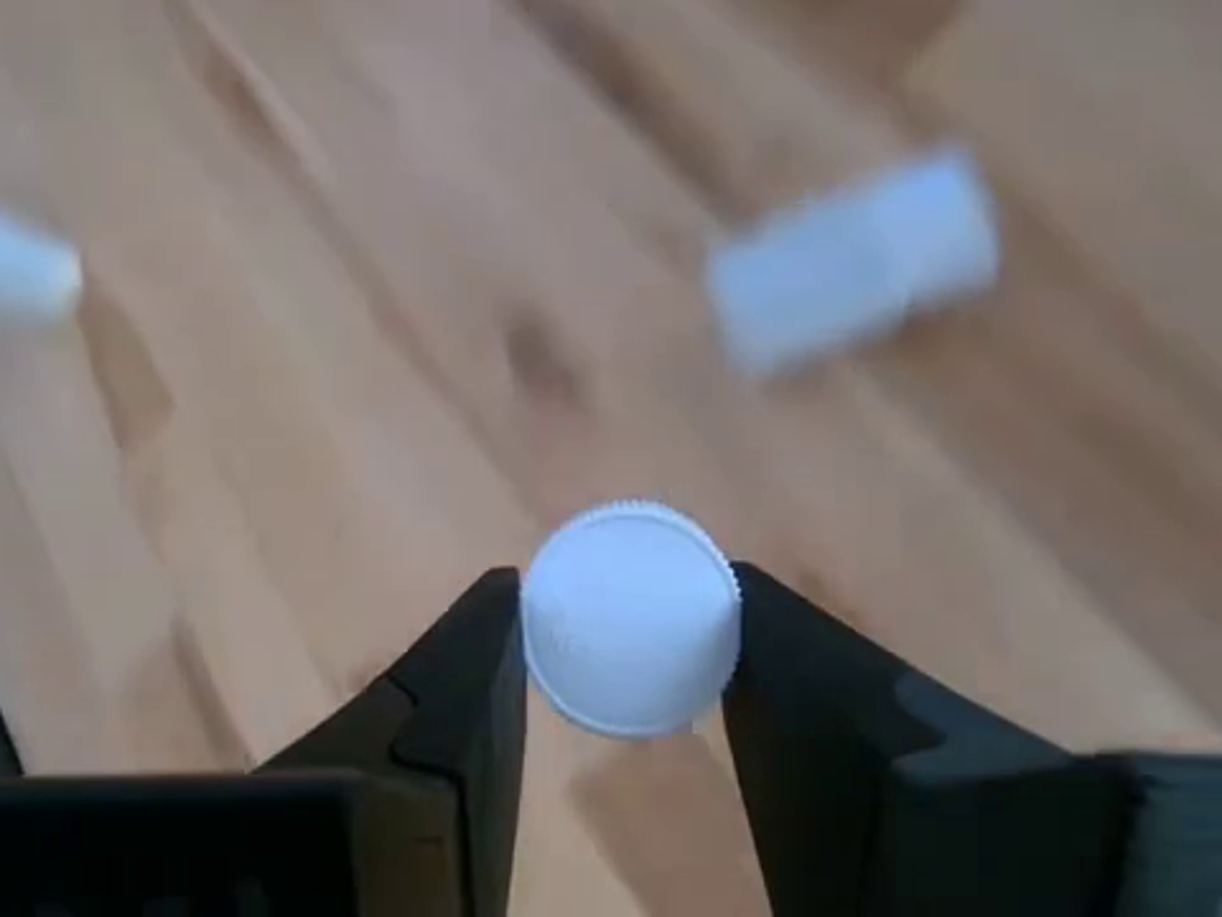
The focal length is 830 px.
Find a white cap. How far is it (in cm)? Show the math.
Position in the image: (632, 617)
Edges: (631, 500), (631, 737)
Size in the image = 737 − 500 = 237 px
Real size ≈ 2.7 cm
Distance = focal length × real size ÷ size in the image = 830 × 2.7 ÷ 237 = 9.5 cm
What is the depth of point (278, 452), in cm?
28.0
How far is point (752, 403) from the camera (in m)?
0.22
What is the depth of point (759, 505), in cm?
21.6
